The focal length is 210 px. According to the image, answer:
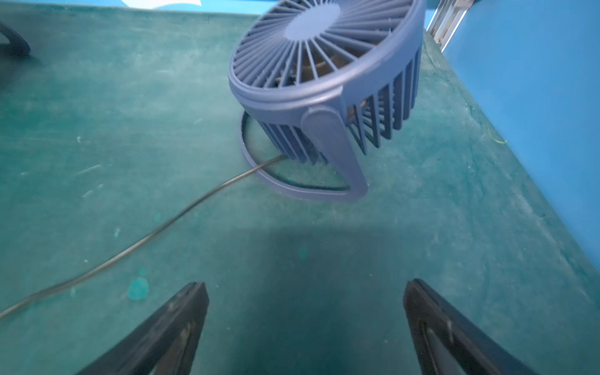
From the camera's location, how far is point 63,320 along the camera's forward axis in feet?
0.414

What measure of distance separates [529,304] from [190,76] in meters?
0.371

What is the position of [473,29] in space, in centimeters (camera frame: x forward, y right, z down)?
(29.6, 24.5, -19.5)

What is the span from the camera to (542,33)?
0.208 meters

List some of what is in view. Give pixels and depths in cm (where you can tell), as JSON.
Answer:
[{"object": "navy desk fan", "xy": [325, 74], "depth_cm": 11.0}, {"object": "grey cord", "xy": [131, 249]}]

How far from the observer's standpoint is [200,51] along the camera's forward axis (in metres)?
0.282

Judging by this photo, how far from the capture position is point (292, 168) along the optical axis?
0.632ft

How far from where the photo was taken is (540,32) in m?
0.210

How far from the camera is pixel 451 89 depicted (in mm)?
278

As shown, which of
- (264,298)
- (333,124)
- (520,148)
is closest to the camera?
(333,124)

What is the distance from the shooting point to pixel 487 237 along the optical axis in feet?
0.572

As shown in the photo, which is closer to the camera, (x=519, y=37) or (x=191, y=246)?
(x=191, y=246)

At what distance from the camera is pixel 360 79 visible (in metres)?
0.101

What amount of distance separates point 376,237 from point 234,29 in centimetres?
33.7

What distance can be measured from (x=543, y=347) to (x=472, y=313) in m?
0.044

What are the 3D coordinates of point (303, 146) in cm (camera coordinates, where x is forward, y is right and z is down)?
(13.3, 0.3, -1.9)

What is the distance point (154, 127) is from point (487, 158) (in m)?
0.340

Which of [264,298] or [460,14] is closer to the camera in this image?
[264,298]
